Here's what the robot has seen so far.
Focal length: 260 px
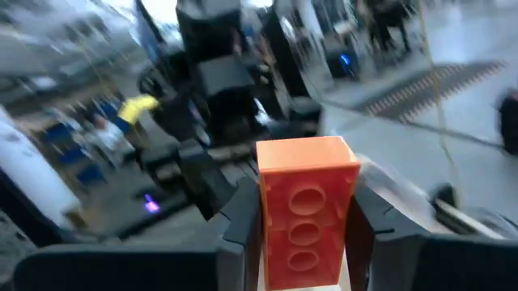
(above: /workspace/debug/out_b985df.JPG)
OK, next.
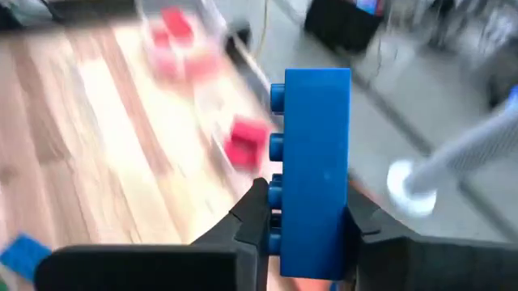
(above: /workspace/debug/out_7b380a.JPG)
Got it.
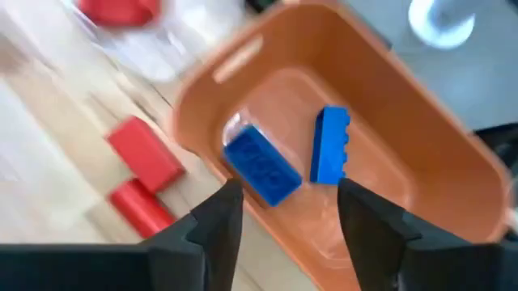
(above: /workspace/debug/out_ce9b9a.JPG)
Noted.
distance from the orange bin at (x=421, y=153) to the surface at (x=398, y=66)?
0.08 metres

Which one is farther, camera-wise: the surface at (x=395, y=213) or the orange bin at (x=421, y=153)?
The orange bin at (x=421, y=153)

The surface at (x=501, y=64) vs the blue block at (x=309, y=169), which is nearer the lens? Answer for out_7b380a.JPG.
The blue block at (x=309, y=169)

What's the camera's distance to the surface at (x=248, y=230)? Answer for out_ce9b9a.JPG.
0.23 metres

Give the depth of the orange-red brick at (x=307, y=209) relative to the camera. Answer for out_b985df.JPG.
0.09 metres

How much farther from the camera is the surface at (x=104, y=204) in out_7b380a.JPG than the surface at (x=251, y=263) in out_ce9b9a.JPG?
0.12 metres

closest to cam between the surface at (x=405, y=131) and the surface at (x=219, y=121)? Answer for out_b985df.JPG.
The surface at (x=219, y=121)

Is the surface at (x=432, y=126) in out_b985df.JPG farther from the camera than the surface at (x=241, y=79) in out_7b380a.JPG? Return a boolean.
True

